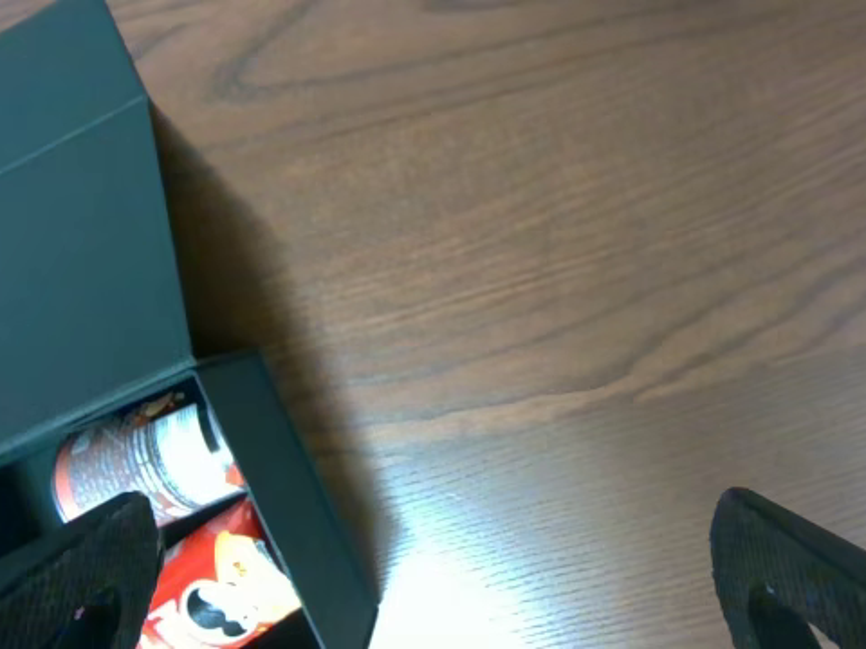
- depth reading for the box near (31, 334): 31.0 cm
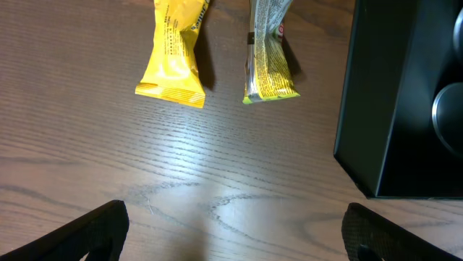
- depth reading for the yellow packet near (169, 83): 21.1 cm
